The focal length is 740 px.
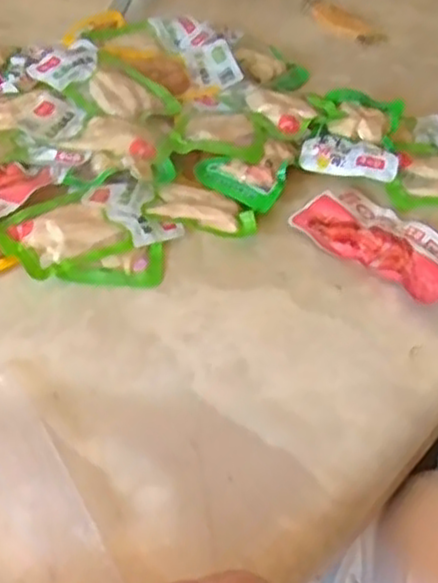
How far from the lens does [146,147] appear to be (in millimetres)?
610

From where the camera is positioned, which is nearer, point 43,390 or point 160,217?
point 43,390

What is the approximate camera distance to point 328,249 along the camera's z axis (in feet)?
1.937

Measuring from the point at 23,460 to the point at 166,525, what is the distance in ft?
0.300

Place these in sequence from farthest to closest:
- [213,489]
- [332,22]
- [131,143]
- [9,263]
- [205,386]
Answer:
1. [332,22]
2. [131,143]
3. [9,263]
4. [205,386]
5. [213,489]

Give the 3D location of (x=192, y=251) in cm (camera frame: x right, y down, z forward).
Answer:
(-2.1, -3.1, 57.4)

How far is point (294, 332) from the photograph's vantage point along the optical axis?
1.736ft

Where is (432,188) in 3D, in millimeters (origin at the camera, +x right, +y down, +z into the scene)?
(185, -90, 652)

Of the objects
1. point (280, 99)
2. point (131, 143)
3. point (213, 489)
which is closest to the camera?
point (213, 489)

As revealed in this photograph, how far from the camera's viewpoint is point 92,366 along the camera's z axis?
19.46 inches

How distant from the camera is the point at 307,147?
653 mm

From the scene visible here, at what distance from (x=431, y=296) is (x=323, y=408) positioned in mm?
133

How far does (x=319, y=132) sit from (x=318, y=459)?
0.321 metres

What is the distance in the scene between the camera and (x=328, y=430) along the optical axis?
0.474 m

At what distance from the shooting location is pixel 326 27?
0.883m

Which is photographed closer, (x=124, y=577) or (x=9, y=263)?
(x=124, y=577)

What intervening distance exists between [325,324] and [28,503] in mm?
240

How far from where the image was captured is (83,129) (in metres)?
0.633

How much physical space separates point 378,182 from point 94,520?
37.3cm

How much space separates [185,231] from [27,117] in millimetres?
180

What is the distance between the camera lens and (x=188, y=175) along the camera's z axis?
0.638m

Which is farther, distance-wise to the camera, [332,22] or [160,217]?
[332,22]

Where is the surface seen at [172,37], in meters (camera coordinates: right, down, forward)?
(-0.050, -0.276, 0.787)
